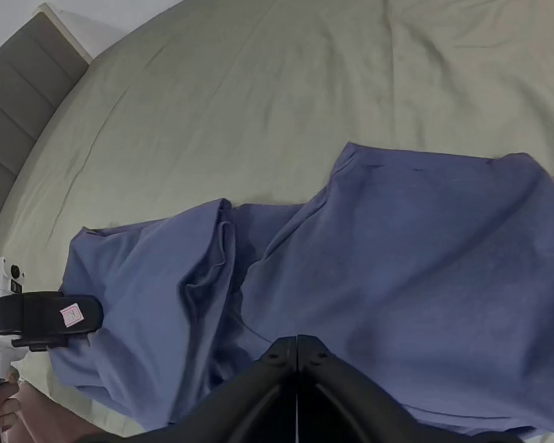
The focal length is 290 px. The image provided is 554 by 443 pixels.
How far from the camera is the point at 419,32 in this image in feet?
0.884

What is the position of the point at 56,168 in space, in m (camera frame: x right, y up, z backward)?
(-0.457, 0.108, -0.471)

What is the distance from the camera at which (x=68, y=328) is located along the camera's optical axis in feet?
0.686

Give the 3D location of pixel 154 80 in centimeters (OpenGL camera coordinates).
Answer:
(-22.8, 25.7, -45.4)

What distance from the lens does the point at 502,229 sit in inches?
5.70

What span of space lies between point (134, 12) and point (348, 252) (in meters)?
1.224

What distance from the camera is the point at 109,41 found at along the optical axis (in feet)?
3.039

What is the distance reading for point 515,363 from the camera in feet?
0.355

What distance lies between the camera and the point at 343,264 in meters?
0.176

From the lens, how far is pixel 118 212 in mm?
304

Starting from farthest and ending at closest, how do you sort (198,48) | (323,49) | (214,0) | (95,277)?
(214,0)
(198,48)
(323,49)
(95,277)

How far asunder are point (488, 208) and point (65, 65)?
4.422ft

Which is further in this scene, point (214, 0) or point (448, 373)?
point (214, 0)

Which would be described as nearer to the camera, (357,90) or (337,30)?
(357,90)

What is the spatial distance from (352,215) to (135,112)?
0.402m

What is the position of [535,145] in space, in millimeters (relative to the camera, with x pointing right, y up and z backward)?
(208, 63, -163)

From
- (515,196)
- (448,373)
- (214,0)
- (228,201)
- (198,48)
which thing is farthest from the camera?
(214,0)

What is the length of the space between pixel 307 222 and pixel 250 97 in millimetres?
190

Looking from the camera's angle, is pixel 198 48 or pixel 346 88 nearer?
pixel 346 88

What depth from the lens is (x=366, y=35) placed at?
11.70 inches

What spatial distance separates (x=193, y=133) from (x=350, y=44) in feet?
0.713

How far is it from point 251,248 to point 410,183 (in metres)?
0.127

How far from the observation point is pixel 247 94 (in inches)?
12.37
